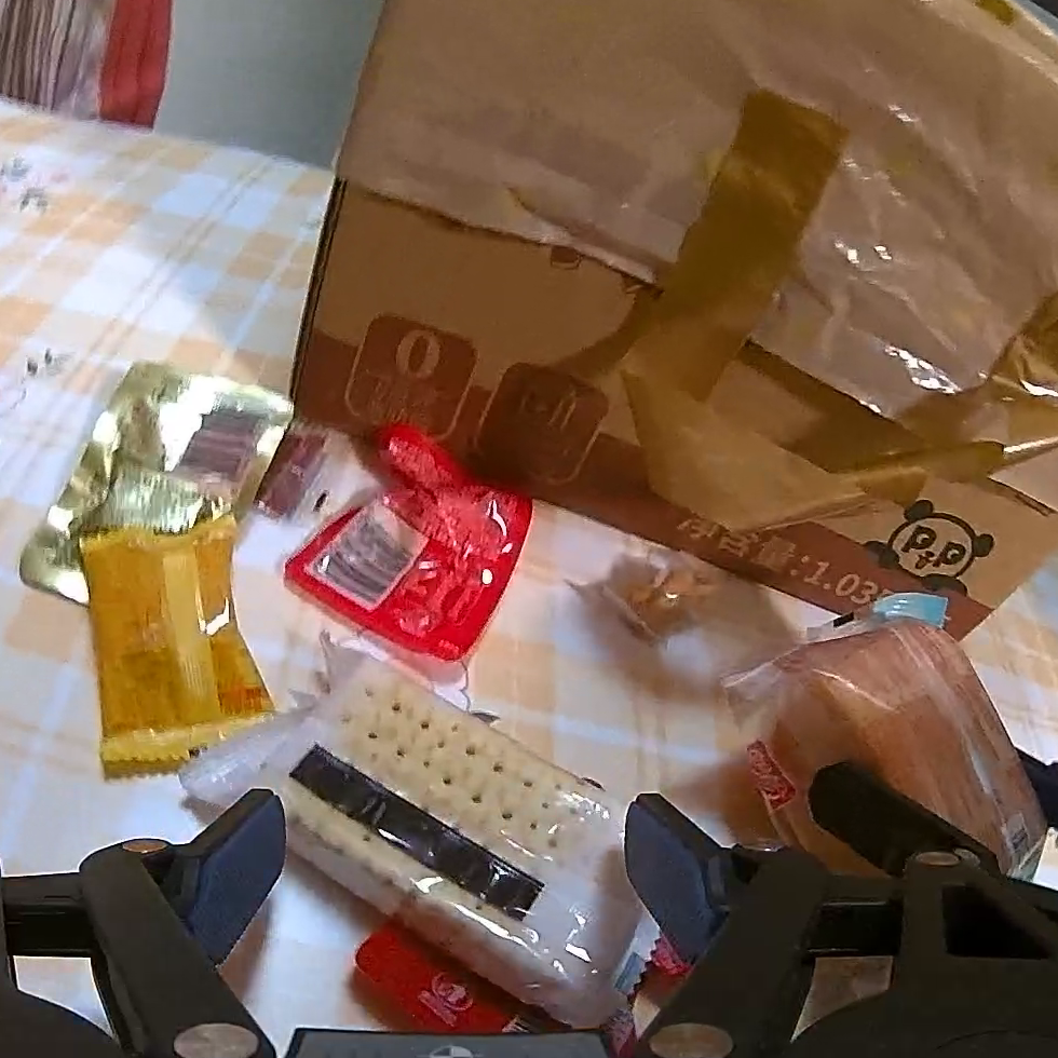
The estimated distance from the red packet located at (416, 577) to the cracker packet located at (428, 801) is 85 mm.
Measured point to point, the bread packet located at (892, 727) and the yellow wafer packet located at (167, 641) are 184 mm apart.
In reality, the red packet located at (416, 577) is 54 mm wide.
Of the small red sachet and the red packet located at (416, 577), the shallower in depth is the small red sachet.
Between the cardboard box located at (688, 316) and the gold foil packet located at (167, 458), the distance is 157 mm.
